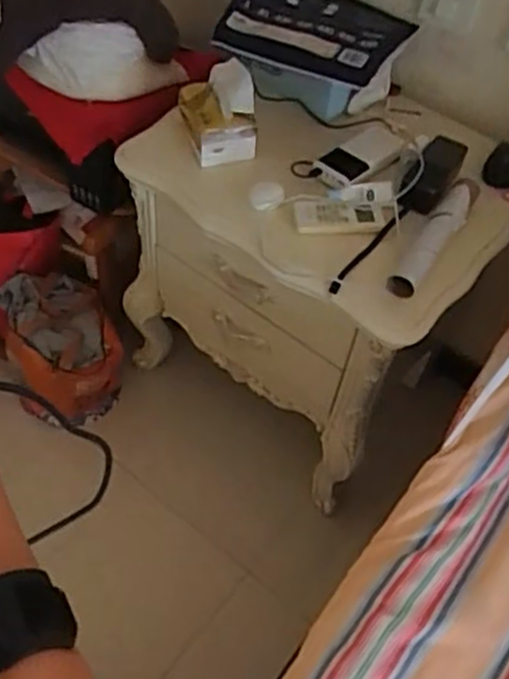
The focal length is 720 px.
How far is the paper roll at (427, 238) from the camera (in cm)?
104.0
